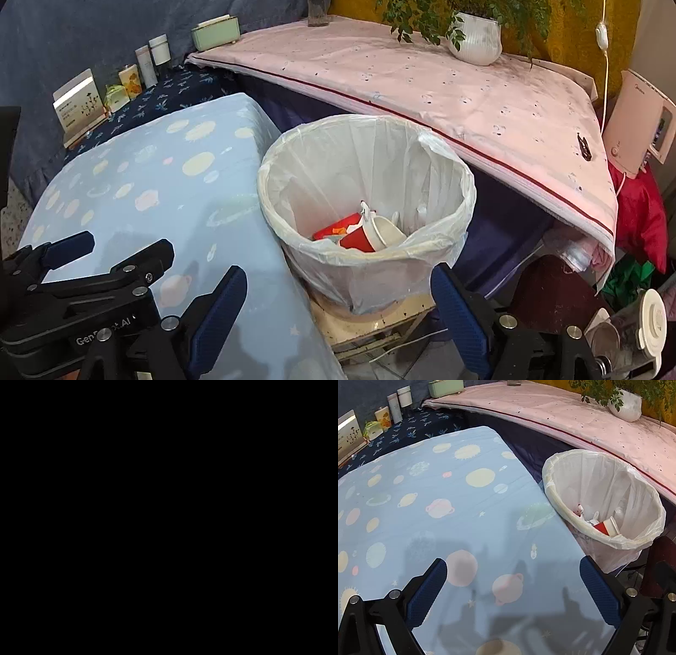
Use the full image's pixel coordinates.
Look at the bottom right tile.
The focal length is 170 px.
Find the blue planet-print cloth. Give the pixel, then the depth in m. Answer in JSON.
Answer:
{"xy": [424, 507], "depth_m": 0.262}

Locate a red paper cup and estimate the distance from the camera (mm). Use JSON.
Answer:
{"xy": [606, 526], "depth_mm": 283}

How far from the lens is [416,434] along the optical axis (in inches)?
23.22

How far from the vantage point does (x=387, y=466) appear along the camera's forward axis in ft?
1.165

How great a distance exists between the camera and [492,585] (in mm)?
185

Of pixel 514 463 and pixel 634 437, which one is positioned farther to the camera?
pixel 634 437

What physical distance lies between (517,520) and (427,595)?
0.175 m

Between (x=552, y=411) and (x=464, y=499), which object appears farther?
(x=552, y=411)

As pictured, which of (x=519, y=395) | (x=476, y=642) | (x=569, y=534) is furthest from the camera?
(x=519, y=395)

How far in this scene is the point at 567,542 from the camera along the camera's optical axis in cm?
21.4

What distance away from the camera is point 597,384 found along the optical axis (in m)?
0.433

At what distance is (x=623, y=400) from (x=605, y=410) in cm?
13.1

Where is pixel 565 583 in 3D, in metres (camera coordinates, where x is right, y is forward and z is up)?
(0.069, 0.181, -0.080)

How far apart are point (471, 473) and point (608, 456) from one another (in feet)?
1.027

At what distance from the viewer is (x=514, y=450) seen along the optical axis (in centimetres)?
74.2

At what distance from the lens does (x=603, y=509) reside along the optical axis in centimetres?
40.5

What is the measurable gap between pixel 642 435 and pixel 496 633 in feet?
2.350

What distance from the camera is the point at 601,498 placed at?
1.302 feet

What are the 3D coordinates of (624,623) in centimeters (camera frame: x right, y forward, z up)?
(4.7, 4.6, -4.5)
